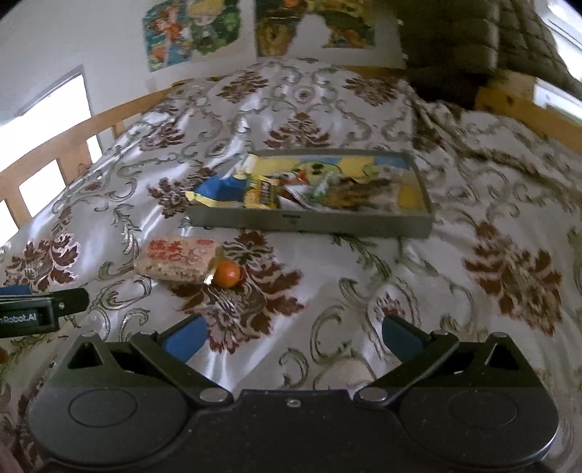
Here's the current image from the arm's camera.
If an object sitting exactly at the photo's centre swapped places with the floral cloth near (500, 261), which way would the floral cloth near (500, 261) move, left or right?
left
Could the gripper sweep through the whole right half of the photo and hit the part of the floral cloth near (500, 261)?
yes
